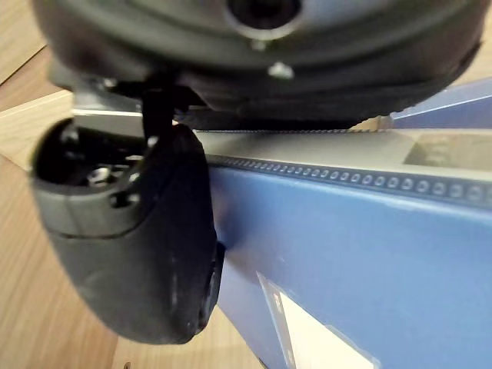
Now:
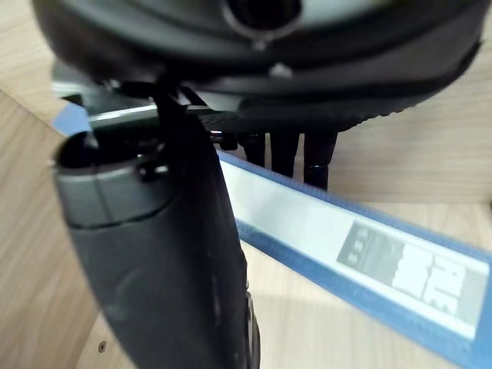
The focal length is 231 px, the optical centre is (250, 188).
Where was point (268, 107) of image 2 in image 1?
on the gripper
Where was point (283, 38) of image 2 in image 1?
on the gripper
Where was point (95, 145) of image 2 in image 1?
on the gripper
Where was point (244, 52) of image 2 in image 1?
on the gripper
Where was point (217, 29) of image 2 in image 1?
on the gripper
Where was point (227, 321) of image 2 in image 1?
on the gripper
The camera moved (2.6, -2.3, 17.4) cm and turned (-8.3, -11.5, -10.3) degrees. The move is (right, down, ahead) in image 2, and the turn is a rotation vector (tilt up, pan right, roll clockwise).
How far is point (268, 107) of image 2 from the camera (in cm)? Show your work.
In image 1: it moves with the camera, so can't triangulate
Depth ~ 6.1 cm
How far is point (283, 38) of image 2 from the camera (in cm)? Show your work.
In image 1: it moves with the camera, so can't triangulate
Depth ~ 4.3 cm
